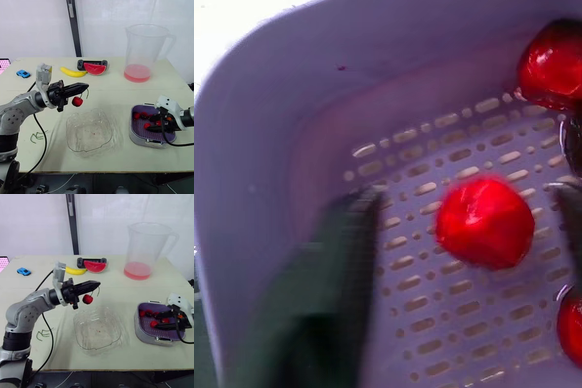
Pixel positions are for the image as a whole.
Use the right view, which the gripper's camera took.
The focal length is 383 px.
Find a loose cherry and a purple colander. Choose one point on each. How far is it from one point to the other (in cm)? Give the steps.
Loose cherry: pixel (485, 221), depth ~ 11.2 cm
Purple colander: pixel (268, 125), depth ~ 12.5 cm
Difference across the image ~ 7.5 cm
Depth difference = 12.5 - 11.2 = 1.3 cm
Straight-line distance = sqrt(difference across the image**2 + depth difference**2) = sqrt(7.5**2 + 1.3**2) = 7.6 cm
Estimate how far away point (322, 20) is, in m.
0.100
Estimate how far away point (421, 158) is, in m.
0.153
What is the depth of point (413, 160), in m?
0.153
